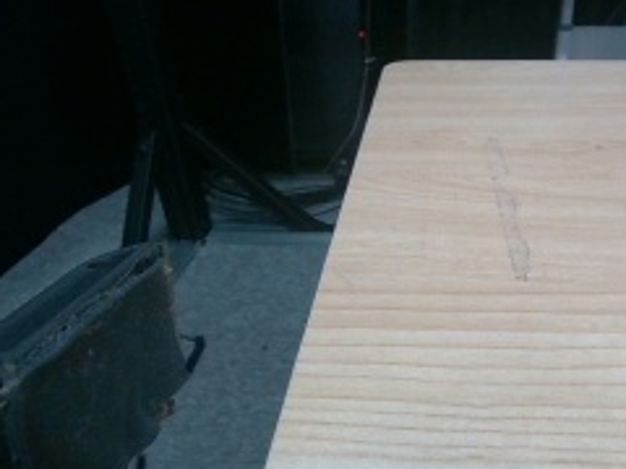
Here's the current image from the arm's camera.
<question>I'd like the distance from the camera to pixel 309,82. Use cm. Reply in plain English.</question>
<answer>The range from the camera to pixel 309,82 is 130.4 cm.</answer>
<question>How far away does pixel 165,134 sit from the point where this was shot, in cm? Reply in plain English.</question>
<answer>The z-distance from the camera to pixel 165,134 is 104.5 cm.</answer>
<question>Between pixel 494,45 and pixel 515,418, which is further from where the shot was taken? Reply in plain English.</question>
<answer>From the camera's viewpoint, the farther of pixel 515,418 and pixel 494,45 is pixel 494,45.</answer>
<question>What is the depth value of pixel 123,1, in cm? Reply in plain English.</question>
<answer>The camera sees pixel 123,1 at a depth of 88.3 cm.</answer>
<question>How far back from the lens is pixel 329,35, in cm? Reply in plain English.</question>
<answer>The camera sees pixel 329,35 at a depth of 125.0 cm.</answer>
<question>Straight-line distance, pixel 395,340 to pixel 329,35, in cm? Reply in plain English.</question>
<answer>The actual distance between pixel 395,340 and pixel 329,35 is close to 116.2 cm.</answer>
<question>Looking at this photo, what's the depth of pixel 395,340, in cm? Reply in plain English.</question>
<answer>Looking through the camera, pixel 395,340 is about 18.8 cm away.</answer>
